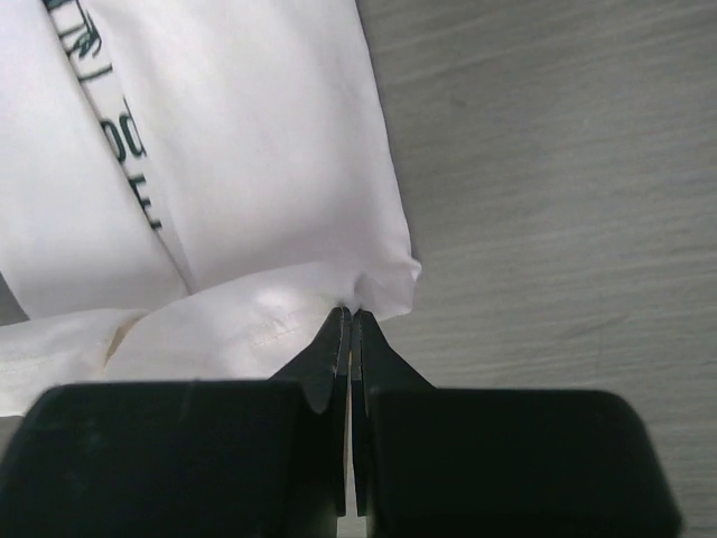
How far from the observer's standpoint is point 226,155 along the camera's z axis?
22.3 centimetres

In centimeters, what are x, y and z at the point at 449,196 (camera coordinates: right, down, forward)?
(4.3, -3.5, 21.2)

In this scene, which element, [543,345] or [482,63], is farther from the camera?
[543,345]

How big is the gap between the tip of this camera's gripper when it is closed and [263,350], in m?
0.034

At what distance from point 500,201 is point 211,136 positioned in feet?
0.481

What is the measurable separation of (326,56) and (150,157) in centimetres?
10.8

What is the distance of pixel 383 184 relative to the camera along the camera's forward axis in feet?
0.705

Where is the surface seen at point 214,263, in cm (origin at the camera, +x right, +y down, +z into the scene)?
(-8.2, -0.3, 24.7)

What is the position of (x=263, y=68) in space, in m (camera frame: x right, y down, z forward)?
(-0.045, -0.094, 0.206)

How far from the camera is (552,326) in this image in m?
0.225

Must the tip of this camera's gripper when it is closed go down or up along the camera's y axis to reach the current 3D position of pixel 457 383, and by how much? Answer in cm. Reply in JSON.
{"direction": "down", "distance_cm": 4.7}

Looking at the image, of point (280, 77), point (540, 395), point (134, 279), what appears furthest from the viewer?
point (134, 279)

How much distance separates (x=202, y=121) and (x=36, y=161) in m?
0.106

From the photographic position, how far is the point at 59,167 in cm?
24.2

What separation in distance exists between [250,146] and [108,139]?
8.1cm

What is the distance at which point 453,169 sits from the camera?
8.17 inches

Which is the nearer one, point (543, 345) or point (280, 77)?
point (280, 77)

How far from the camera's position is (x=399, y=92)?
0.200m

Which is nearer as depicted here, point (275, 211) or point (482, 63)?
point (482, 63)

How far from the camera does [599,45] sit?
0.590 ft

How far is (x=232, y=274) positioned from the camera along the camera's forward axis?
9.73 inches

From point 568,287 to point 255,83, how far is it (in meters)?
0.182

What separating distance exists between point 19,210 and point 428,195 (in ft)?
0.785

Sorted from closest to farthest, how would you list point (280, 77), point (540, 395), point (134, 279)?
point (540, 395) < point (280, 77) < point (134, 279)

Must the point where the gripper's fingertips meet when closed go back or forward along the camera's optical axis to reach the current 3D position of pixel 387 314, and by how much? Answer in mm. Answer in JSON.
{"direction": "forward", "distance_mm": 59}

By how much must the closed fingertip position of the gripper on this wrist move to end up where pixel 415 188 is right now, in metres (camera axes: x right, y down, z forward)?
(0.029, -0.057, 0.064)

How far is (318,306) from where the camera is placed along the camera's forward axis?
0.144 m
